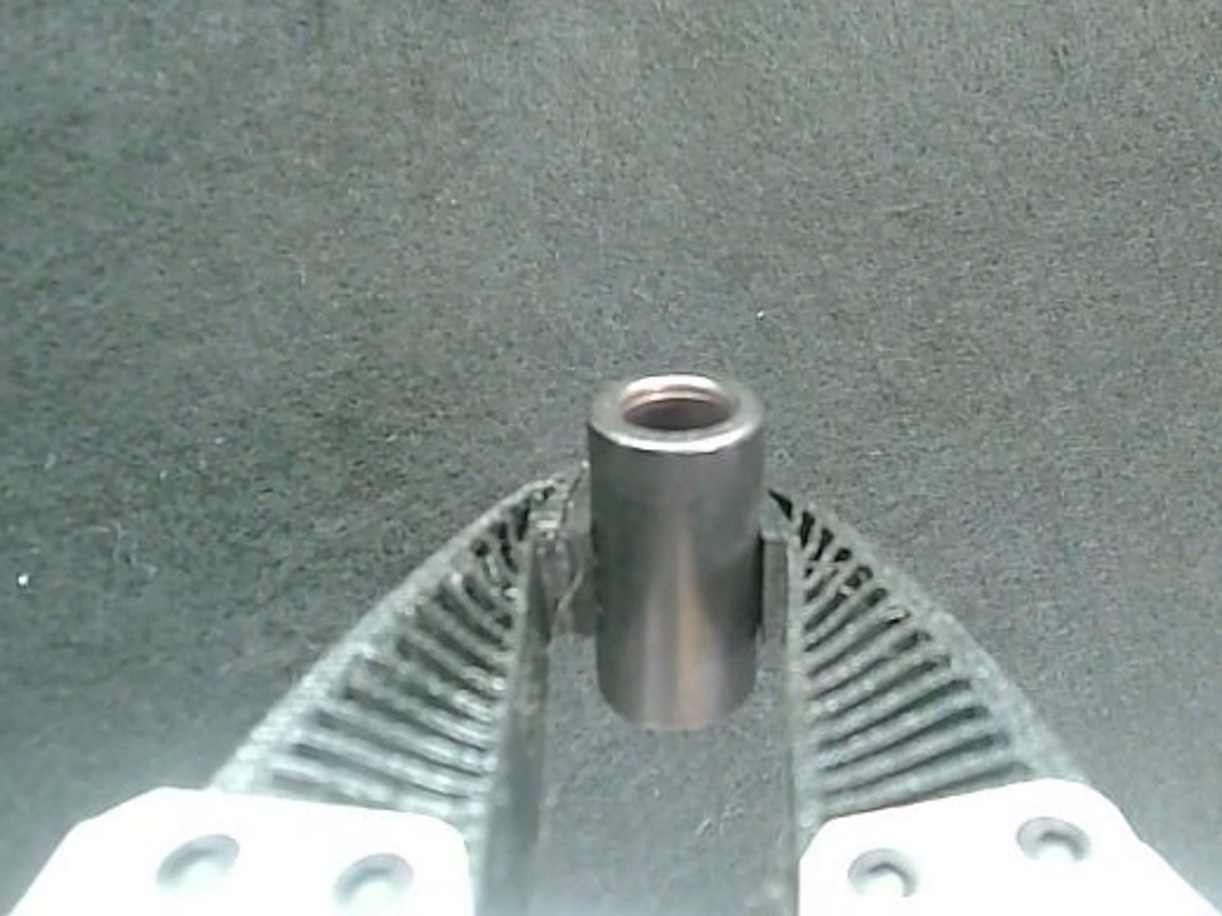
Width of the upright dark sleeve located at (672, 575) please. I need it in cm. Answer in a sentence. For the upright dark sleeve located at (672, 575), the width is 1.9 cm.
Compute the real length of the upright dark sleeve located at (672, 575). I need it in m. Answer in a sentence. In the real world, the longest dimension of the upright dark sleeve located at (672, 575) is about 0.041 m.
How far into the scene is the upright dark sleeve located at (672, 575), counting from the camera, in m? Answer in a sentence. Relative to the camera, the upright dark sleeve located at (672, 575) sits at a depth of 0.117 m.
